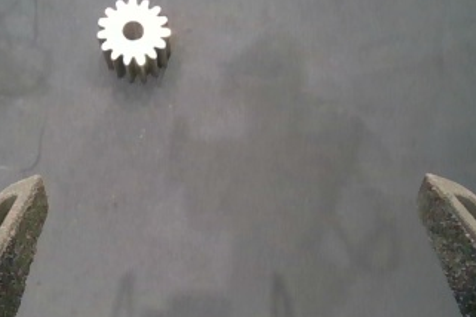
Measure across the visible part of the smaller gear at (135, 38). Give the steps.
Real size: about 4.8 cm
Opposite edges: (102, 50), (168, 28)
Size in pixels = sqrt((168 - 102)^2 + (50 - 28)^2) = 70 px
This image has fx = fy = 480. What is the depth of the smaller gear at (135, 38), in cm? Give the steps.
Depth = focal length * real size / size in pixels = 480 * 4.8 / 70 = 32.9 cm
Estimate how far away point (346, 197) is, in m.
0.346
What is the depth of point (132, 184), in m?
0.347
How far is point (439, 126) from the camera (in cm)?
35.3
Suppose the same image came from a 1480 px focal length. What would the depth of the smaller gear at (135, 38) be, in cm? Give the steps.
Depth = focal length * real size / size in pixels = 1480 * 4.8 / 70 = 101.5 cm
